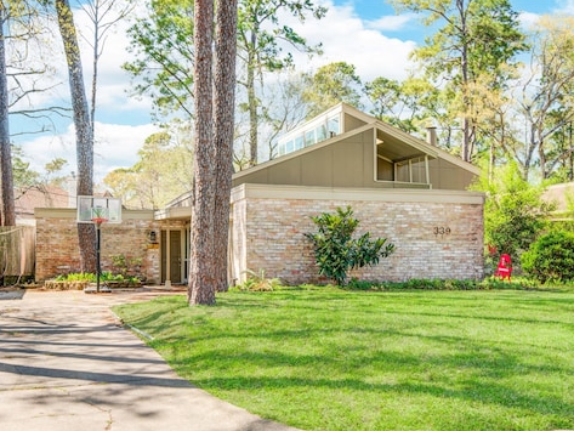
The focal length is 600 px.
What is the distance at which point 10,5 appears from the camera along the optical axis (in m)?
11.5

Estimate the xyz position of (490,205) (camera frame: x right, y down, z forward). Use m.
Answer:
(6.24, -0.30, 18.09)

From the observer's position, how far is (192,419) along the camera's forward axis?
4821 mm

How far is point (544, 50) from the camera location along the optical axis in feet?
90.8

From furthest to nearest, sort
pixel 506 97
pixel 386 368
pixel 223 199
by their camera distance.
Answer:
pixel 506 97
pixel 223 199
pixel 386 368

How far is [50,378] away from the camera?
20.4 feet

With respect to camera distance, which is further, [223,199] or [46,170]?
[46,170]

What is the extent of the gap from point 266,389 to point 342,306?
466 centimetres

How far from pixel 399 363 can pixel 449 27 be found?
2744 centimetres

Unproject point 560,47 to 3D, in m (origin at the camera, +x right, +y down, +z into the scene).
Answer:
(12.63, -7.75, 27.15)

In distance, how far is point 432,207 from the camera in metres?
15.8

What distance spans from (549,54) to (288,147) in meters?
13.4

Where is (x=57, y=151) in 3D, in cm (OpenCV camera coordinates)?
(-869, -244, 2351)

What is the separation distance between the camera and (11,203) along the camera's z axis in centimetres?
2065

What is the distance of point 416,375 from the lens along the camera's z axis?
5.61m

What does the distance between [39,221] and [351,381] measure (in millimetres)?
16184

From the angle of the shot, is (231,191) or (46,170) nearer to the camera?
(231,191)

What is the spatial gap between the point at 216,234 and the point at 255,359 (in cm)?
668

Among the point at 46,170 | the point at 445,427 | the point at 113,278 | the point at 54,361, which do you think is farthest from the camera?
the point at 46,170

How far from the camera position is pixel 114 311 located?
11424 millimetres

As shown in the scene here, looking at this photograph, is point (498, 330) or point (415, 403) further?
point (498, 330)

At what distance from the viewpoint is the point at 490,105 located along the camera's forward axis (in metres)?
27.8

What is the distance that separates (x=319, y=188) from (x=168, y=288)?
5728 mm
